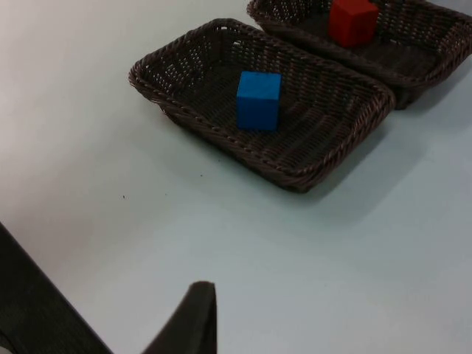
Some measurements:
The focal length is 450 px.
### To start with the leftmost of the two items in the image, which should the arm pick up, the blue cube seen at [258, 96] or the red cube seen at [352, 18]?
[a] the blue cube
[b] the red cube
a

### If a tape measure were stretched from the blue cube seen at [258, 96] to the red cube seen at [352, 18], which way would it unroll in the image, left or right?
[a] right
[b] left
a

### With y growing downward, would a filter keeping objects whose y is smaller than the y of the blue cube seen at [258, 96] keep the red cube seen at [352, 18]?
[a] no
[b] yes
b

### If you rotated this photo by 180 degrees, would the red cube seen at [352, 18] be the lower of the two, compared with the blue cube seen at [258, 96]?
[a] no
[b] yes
b

